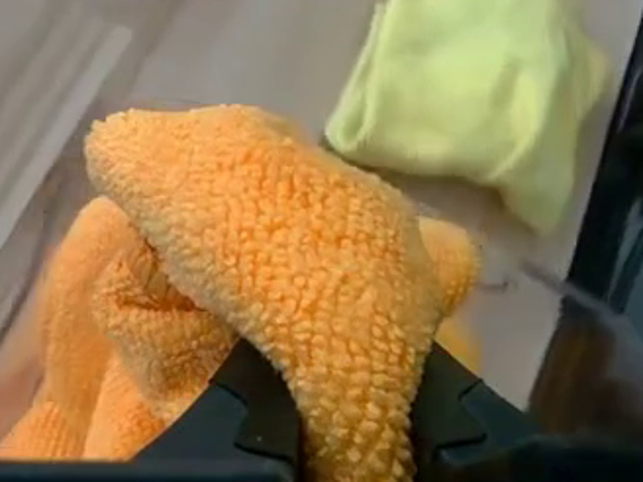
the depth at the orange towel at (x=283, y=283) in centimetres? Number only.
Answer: 8
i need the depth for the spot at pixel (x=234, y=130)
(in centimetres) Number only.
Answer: 11
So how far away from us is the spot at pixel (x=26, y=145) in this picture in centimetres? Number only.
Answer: 25
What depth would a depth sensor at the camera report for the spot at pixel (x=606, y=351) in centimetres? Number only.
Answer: 31
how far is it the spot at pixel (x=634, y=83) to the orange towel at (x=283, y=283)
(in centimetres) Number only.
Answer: 31
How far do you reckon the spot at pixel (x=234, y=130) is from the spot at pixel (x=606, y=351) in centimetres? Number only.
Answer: 26
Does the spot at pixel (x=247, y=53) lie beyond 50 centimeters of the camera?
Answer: no
